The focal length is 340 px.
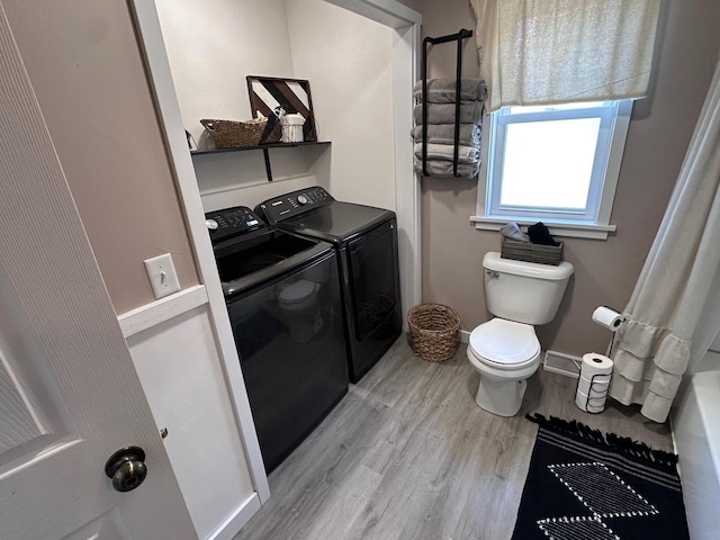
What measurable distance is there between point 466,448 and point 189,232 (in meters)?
1.59

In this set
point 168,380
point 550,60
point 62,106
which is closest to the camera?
point 62,106

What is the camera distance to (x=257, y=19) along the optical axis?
2.08 metres

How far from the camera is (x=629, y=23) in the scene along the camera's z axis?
1433 mm

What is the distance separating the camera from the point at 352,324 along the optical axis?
200 cm

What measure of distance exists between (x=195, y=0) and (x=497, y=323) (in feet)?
7.85

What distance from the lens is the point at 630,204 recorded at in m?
1.70

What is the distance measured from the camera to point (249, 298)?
132 cm

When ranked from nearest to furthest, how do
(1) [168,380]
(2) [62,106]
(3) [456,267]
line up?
(2) [62,106]
(1) [168,380]
(3) [456,267]

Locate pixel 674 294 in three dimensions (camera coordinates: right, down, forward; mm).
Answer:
(1367, 105, 1485)

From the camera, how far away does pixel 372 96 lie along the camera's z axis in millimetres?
2127

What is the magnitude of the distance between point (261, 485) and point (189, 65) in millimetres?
2112

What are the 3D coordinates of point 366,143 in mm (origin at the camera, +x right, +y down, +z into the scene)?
(41, -839, 2266)

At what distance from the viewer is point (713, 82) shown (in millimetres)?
1309

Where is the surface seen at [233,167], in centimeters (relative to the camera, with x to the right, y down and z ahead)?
(-77, -63, 208)

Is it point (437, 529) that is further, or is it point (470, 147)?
point (470, 147)

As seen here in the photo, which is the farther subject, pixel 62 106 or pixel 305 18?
pixel 305 18

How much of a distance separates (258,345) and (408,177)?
4.53 feet

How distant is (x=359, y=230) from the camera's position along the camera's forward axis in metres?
1.91

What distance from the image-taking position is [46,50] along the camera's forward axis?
72cm

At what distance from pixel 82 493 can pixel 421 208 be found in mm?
2098

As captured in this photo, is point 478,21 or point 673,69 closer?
point 673,69

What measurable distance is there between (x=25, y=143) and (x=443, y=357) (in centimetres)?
224
